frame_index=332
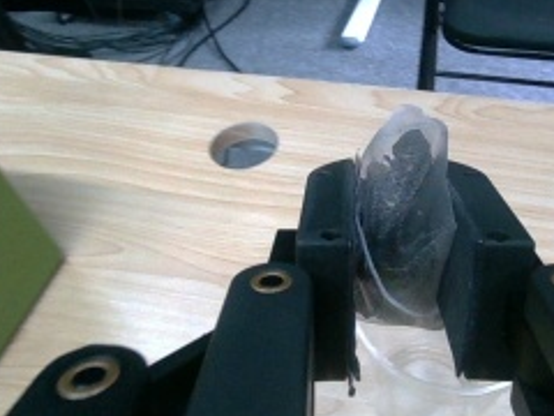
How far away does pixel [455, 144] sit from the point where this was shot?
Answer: 33.9cm
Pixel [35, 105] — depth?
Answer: 43.7cm
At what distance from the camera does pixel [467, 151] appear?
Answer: 33.3cm
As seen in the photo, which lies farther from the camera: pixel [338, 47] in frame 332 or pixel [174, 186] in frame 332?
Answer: pixel [338, 47] in frame 332
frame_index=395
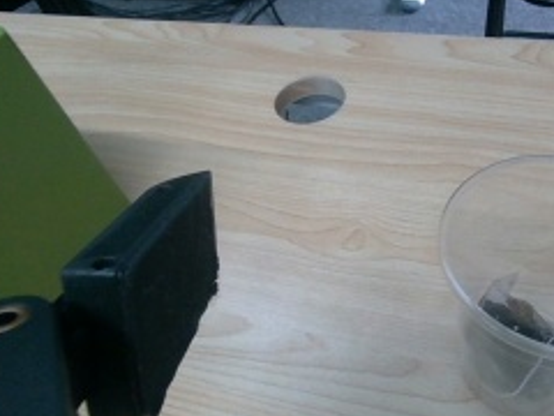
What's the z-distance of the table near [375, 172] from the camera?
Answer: 29.2cm
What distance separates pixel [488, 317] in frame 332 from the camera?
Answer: 7.6cm
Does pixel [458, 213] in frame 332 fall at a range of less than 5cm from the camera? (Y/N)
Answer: N
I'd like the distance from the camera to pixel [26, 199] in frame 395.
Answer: 24.3cm
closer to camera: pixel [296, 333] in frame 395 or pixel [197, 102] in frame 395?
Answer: pixel [296, 333] in frame 395
